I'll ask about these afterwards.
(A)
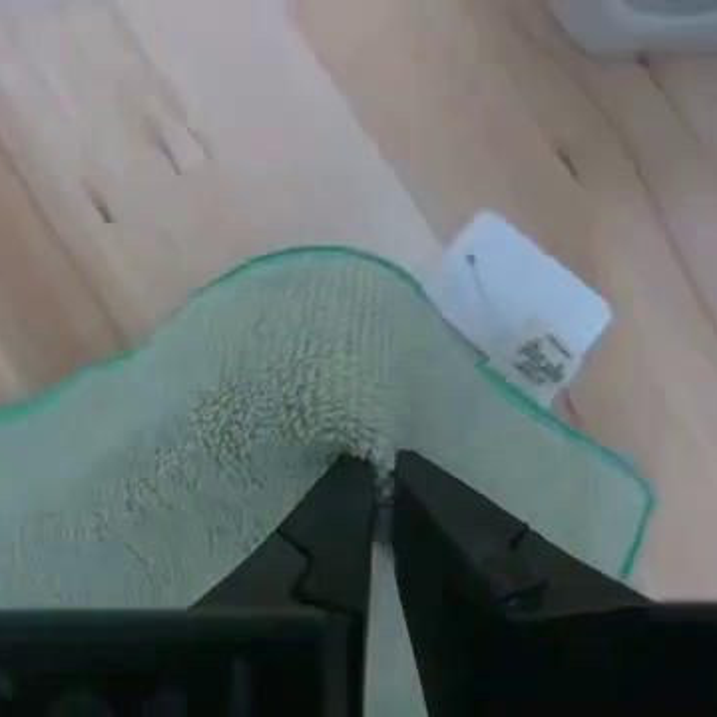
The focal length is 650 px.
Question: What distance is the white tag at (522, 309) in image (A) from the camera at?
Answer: roughly 18.9cm

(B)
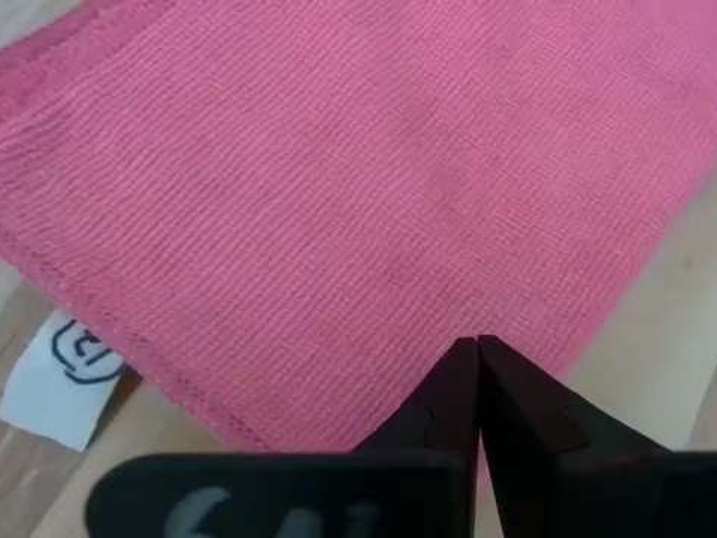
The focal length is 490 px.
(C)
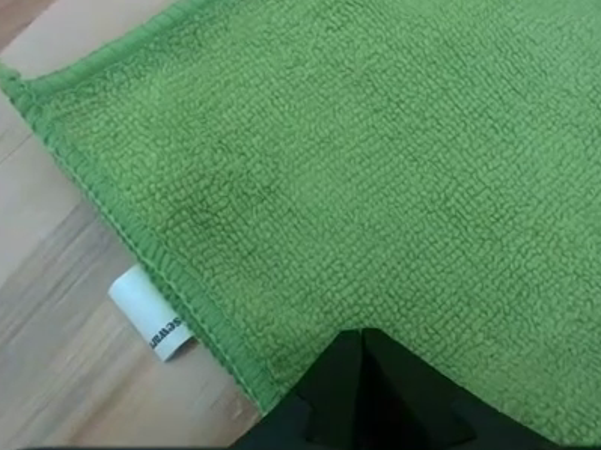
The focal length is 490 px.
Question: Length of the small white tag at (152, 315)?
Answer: roughly 2.2cm

